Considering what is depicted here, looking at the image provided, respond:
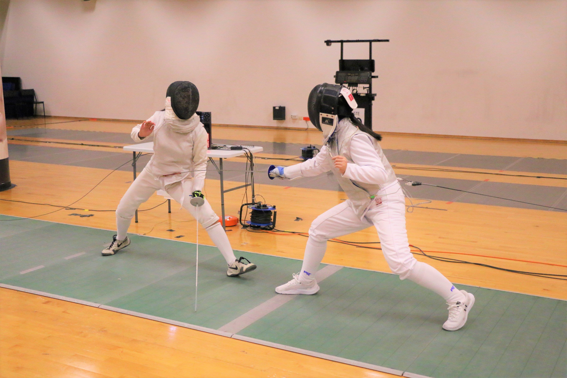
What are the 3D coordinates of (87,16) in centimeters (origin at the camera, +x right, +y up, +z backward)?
(-463, 409, -1249)

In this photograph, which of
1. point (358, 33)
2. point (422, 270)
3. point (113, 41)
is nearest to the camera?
point (422, 270)

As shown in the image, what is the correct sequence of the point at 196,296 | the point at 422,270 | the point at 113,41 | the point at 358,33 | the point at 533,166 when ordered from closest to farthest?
the point at 422,270 → the point at 196,296 → the point at 533,166 → the point at 358,33 → the point at 113,41

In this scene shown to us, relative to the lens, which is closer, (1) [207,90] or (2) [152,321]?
(2) [152,321]

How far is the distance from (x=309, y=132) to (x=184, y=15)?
151 inches

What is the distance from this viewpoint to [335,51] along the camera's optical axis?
10070 mm

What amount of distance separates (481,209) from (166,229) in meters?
2.79

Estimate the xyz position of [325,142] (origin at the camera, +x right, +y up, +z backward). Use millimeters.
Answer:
(208, 235, -2645)

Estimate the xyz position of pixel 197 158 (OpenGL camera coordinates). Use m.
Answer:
(-0.53, 0.18, -3.21)

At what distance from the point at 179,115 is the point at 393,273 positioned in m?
1.58

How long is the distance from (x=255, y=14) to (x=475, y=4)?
422 cm

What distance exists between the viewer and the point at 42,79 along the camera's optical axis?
43.6ft

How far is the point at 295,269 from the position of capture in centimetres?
331

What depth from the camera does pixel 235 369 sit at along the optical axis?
2.17 m

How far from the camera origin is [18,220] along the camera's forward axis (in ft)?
14.4

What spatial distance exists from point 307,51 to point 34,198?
655 centimetres

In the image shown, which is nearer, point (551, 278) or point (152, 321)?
point (152, 321)

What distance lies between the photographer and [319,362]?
2.21m

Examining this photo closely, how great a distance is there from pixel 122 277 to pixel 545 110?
7.90 meters

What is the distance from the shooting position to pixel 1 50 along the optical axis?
13648 millimetres

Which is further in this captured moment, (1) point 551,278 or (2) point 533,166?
(2) point 533,166

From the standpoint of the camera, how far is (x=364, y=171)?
7.88 feet

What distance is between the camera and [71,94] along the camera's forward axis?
13.1 metres
